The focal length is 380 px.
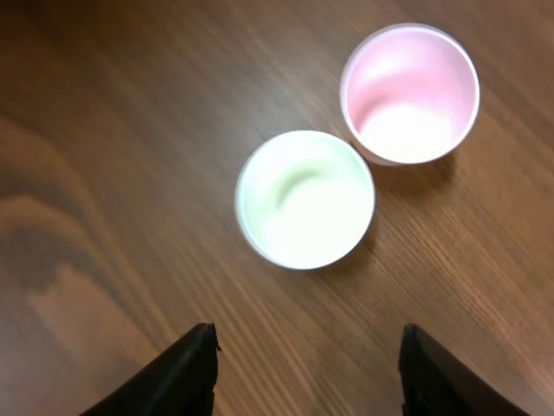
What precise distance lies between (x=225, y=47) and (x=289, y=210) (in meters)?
0.14

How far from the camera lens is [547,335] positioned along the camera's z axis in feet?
0.86

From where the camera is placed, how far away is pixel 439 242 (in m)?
0.28

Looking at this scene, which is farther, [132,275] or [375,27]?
[132,275]

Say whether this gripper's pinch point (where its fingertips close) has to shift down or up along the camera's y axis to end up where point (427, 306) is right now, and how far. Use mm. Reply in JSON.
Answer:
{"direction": "down", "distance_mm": 42}

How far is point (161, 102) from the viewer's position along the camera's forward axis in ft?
1.02

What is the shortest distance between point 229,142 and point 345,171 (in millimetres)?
95

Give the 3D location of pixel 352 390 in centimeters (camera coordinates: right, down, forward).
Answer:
(5.9, 14.0, 28.3)

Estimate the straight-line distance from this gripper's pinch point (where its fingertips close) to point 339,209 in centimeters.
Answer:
19.9

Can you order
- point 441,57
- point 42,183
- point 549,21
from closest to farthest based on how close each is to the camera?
1. point 441,57
2. point 549,21
3. point 42,183

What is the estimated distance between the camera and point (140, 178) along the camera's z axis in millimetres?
313

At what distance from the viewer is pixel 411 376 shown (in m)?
0.08

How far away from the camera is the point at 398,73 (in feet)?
0.84

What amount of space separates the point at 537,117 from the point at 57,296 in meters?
0.41

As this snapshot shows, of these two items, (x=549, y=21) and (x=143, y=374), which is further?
(x=549, y=21)

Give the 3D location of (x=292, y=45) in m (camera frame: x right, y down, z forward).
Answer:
(0.013, -0.129, 0.298)

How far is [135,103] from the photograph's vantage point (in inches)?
12.43

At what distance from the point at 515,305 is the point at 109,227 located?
0.33m

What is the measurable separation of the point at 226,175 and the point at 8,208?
18.6cm

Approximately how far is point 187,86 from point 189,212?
102 mm

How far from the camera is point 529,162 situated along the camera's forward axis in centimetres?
26.9

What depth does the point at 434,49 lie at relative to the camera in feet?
0.70

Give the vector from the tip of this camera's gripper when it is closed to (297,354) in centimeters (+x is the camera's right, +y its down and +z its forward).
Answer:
(0.8, 8.0, 19.6)

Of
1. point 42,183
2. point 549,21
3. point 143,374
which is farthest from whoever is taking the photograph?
point 42,183

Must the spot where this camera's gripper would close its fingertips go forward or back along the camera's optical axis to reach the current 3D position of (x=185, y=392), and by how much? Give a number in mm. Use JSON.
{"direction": "back", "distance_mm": 20}

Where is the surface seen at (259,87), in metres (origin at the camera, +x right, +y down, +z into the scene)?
(-0.014, -0.096, 0.301)

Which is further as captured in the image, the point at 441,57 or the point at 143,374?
the point at 441,57
